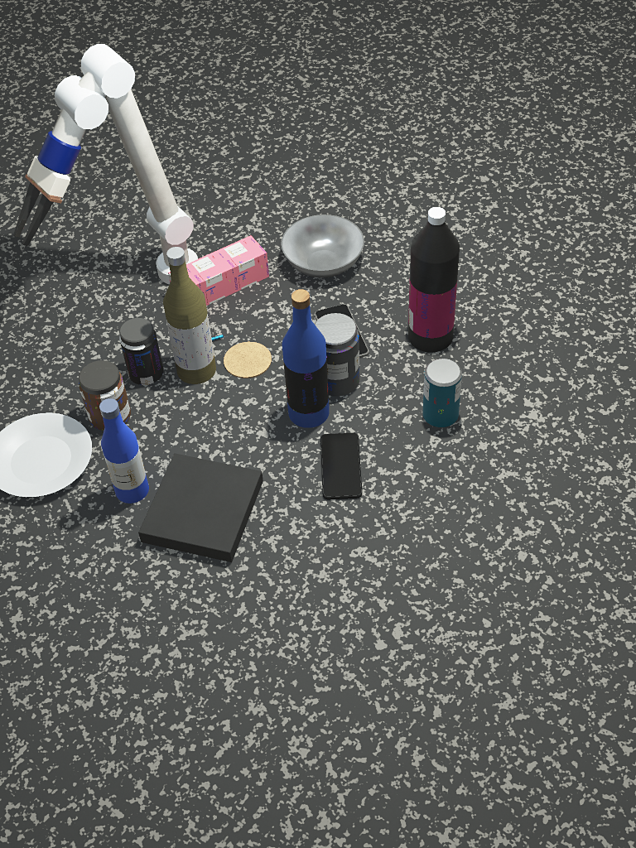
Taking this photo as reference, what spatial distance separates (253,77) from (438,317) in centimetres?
100.8

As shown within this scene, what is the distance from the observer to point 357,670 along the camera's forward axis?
182.2 centimetres

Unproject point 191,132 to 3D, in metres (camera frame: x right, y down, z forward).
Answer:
(-0.294, -0.681, 2.713)

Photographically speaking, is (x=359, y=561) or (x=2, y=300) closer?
(x=359, y=561)

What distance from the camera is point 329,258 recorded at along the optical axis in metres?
2.42

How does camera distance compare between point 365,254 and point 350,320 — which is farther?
point 365,254

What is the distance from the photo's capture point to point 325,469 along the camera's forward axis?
6.772ft

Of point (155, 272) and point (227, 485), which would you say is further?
point (155, 272)

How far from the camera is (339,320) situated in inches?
82.85

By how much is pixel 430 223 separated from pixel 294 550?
0.62m

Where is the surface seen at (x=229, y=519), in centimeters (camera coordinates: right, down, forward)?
(-15.0, 16.2, 197.5)

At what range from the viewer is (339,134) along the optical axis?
268.4cm

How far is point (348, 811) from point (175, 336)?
896mm

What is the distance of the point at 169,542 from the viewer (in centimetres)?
196.2

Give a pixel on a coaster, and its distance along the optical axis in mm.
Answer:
(248, 359), 2244 mm

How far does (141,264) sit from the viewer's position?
7.981ft

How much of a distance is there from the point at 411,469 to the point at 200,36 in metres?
1.47

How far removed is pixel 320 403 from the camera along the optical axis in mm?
2096

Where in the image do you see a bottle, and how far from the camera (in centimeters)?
(433, 284), 210.3 centimeters
